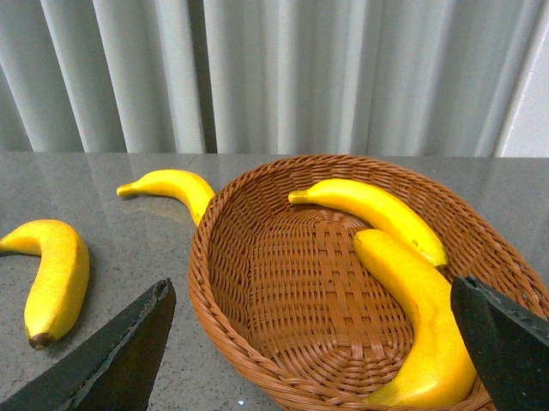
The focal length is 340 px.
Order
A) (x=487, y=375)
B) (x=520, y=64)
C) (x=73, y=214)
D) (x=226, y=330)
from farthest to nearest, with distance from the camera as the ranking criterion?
(x=520, y=64) → (x=73, y=214) → (x=226, y=330) → (x=487, y=375)

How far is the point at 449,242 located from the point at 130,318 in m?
0.326

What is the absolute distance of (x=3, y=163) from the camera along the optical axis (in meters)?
0.600

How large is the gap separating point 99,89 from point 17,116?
0.577ft

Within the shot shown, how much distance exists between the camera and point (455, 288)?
9.8 cm

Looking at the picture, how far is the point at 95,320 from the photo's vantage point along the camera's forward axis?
293 millimetres

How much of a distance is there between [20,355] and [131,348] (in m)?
0.264

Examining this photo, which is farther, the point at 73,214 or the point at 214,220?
the point at 73,214

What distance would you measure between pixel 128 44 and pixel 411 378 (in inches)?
24.73

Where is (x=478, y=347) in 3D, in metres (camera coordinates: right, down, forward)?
(0.054, 0.036, 0.089)

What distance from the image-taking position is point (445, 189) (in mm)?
364

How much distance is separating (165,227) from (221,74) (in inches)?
11.90

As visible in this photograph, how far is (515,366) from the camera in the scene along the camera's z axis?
77 mm

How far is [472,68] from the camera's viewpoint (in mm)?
577

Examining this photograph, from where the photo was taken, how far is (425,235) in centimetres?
33.3

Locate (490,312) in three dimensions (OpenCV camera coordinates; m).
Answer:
(0.053, 0.026, 0.084)

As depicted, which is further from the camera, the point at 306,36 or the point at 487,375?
the point at 306,36

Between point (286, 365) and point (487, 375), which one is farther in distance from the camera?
point (286, 365)

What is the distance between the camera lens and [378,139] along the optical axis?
667mm

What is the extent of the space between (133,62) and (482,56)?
1.946 feet

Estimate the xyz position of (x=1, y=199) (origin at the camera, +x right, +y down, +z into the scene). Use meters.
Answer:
(-0.390, -0.014, 0.482)

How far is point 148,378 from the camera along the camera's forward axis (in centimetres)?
8.4

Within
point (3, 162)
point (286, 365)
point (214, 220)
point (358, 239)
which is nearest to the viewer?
point (286, 365)
